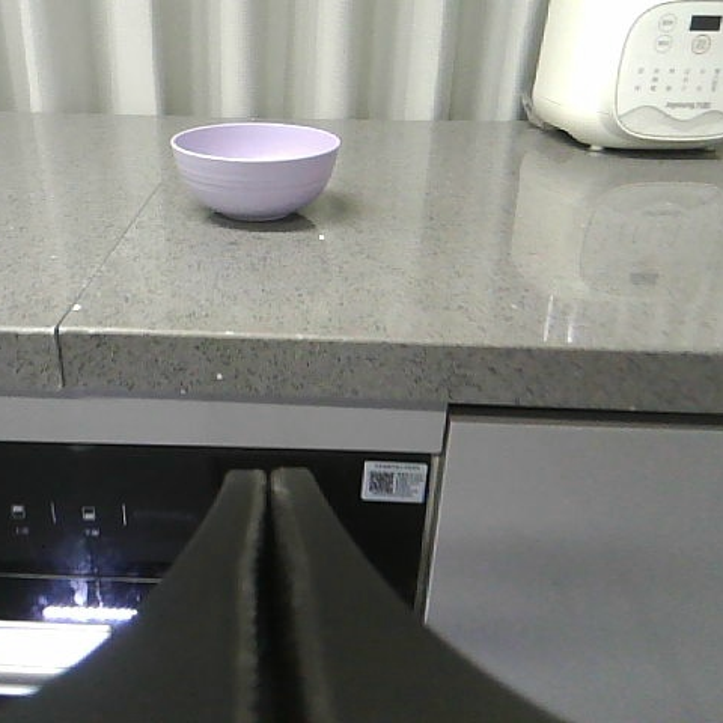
> The bowl — how far ahead of the fingertips along the approach axis in cm? A rough figure will do.
43 centimetres from the fingertips.
